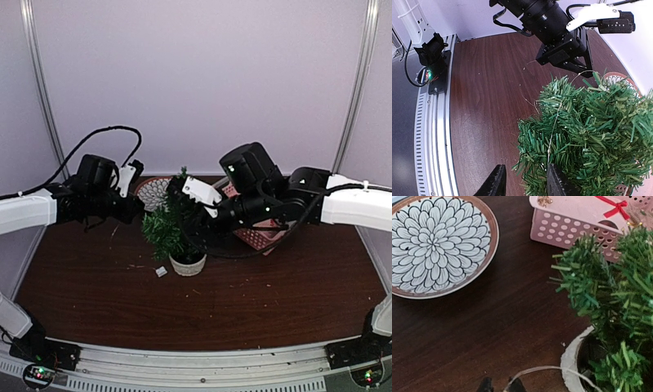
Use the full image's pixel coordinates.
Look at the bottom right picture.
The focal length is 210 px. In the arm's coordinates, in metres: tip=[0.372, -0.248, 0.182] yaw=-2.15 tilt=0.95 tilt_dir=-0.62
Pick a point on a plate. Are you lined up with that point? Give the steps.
Plate: at (433, 243)
Spot straight below the gripper: (495, 387)
Offset right in the image ~ -0.102 m
Offset up in the image ~ 0.206 m
Image right, in the arm's axes = (cos(yaw), sin(yaw)) = (cos(-2.15), sin(-2.15)) = (-0.547, -0.837)
Image up, in the arm's axes = (-sin(yaw), cos(yaw)) = (0.837, -0.547)
Move = offset right * image right + offset up * image up = -0.102 * (-0.547, -0.837) + 0.206 * (0.837, -0.547) = (0.228, -0.027) m
Goal = tip + move = (0.372, -0.248) + (0.228, -0.027) = (0.600, -0.275) m
Distance to move = sqrt(0.228**2 + (-0.027)**2) = 0.230 m
Lined up (within 0.02 m)? 0.230 >= 0.02, so no
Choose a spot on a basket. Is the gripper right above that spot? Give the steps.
Basket: at (576, 227)
Spot straight below the gripper: (495, 387)
Offset right in the image ~ 0.112 m
Offset up in the image ~ 0.206 m
Image right, in the arm's axes = (cos(yaw), sin(yaw)) = (cos(-2.15), sin(-2.15)) = (-0.547, -0.837)
Image up, in the arm's axes = (-sin(yaw), cos(yaw)) = (0.837, -0.547)
Move = offset right * image right + offset up * image up = 0.112 * (-0.547, -0.837) + 0.206 * (0.837, -0.547) = (0.111, -0.206) m
Goal = tip + move = (0.372, -0.248) + (0.111, -0.206) = (0.483, -0.454) m
Distance to move = sqrt(0.111**2 + (-0.206)**2) = 0.234 m
Lined up (within 0.02 m)? 0.234 >= 0.02, so no
